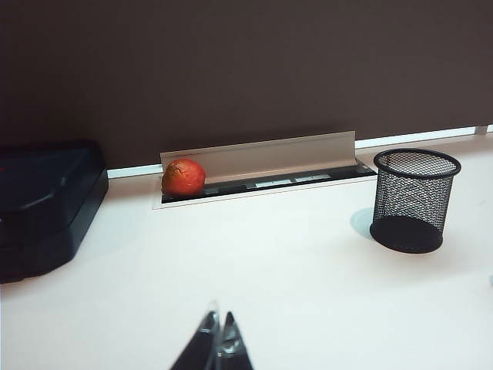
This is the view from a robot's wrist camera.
Would the hand remain short of the black basket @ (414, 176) following a 0.63m forward move along its axis?

No.

Could you work out how far sideways the hand has to go to line up with the black basket (m)?

Right: 0.178m.

